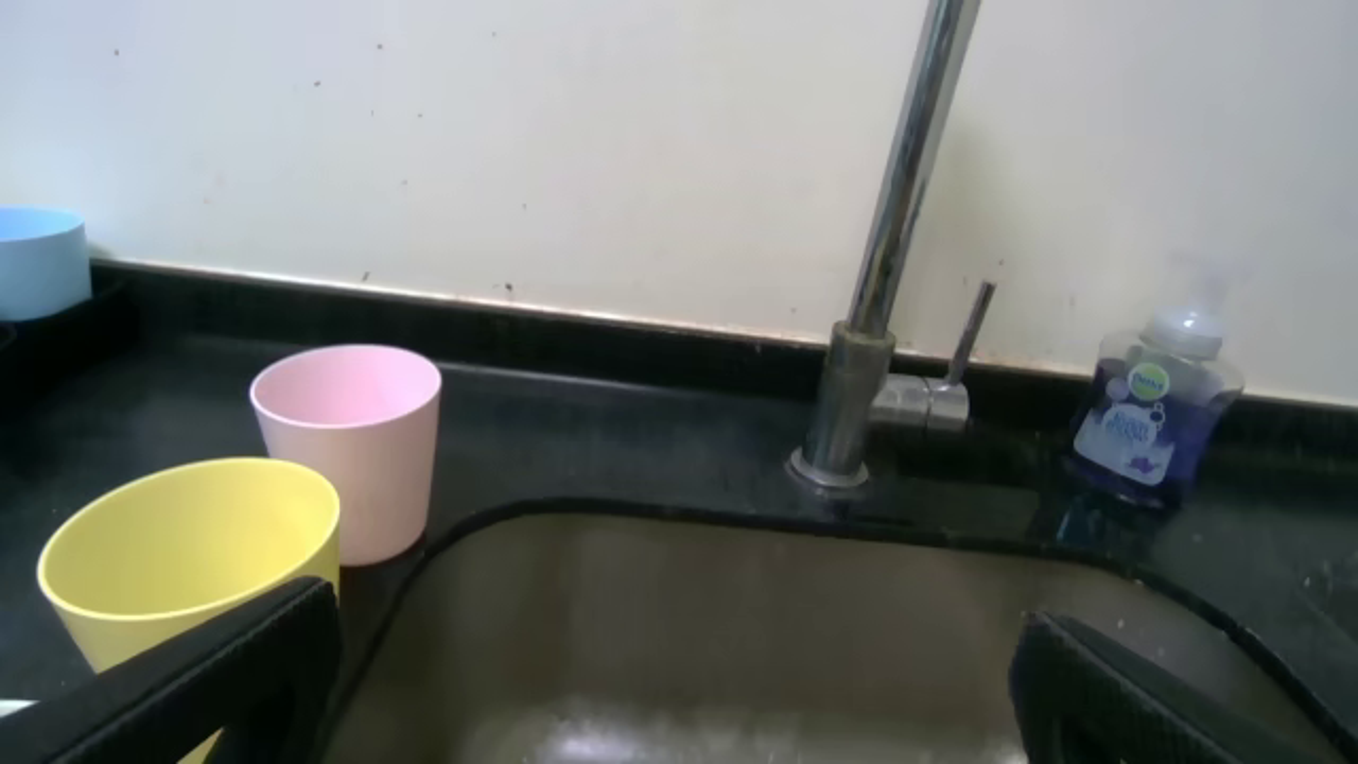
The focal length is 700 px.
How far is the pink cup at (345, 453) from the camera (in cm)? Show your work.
Real size ≈ 10.1 cm
Endpoints: (345, 346), (345, 563)
Apparent size = 563 − 346 = 217 px
Depth = focal length × real size ÷ apparent size = 700 × 10.1 ÷ 217 = 32.6 cm
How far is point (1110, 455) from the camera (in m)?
0.456
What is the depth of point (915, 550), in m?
0.356
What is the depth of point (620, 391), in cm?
46.7
